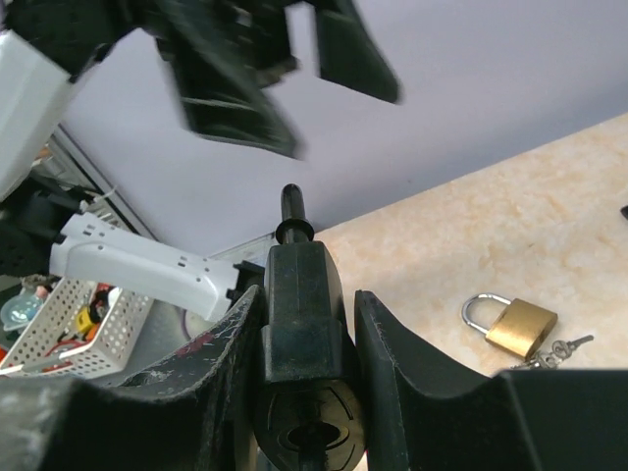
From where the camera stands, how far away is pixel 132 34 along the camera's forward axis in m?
0.63

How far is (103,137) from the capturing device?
2.386 feet

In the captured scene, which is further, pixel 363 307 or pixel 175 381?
pixel 363 307

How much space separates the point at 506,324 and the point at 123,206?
26.50 inches

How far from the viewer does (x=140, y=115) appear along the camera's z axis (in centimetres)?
70.6

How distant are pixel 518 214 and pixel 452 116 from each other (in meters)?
0.21

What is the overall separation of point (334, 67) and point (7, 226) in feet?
1.13

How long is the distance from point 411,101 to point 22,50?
549 mm

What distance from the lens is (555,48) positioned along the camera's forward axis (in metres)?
0.66

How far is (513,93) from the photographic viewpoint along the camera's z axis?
0.70 m

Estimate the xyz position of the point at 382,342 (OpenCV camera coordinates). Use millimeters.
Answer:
(15, 24, 95)

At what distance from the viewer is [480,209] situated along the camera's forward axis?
2.141 feet

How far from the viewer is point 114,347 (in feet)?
2.33

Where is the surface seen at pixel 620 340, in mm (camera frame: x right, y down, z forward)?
(314, 108, 418)

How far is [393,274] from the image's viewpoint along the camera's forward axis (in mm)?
630

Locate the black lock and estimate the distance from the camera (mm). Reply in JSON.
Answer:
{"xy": [300, 285], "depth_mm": 114}

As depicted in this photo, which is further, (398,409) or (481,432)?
(398,409)
